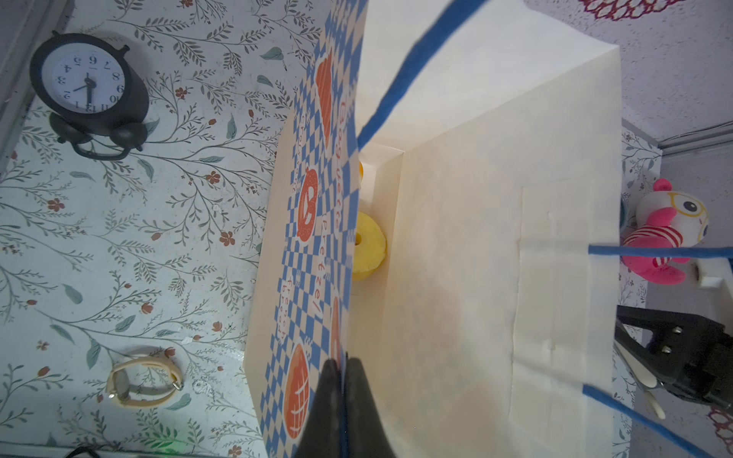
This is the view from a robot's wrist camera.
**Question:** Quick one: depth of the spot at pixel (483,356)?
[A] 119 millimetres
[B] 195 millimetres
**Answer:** [B]

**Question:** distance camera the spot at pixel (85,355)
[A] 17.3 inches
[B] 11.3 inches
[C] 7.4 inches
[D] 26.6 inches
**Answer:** [B]

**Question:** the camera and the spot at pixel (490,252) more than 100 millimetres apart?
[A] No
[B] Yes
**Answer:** [B]

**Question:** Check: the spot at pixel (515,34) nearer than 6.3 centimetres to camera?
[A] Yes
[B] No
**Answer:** [B]

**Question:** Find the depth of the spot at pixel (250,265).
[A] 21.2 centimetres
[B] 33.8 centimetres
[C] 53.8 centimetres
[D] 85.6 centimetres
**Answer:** [B]

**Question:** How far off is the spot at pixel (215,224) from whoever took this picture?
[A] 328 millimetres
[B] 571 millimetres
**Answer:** [A]

